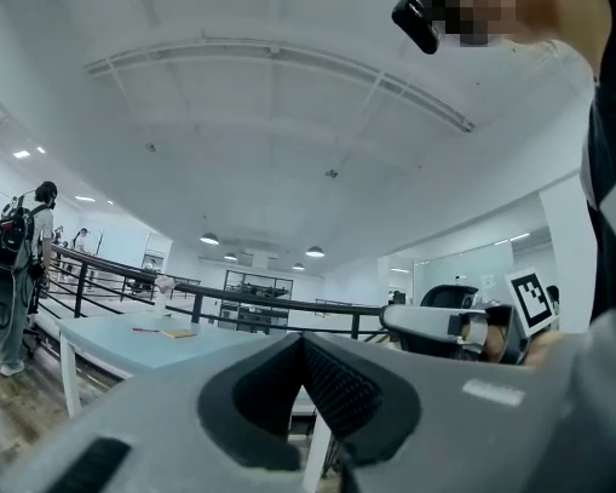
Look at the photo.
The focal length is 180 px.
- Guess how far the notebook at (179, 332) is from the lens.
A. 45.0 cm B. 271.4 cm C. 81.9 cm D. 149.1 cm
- C.
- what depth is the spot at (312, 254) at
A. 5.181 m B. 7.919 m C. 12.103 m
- A.
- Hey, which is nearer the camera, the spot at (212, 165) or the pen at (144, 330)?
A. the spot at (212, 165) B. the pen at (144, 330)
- B.
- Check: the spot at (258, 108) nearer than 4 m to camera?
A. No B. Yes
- B.
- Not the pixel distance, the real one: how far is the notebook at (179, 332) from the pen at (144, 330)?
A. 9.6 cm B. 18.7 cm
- B.
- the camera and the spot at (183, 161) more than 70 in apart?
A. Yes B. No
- A.
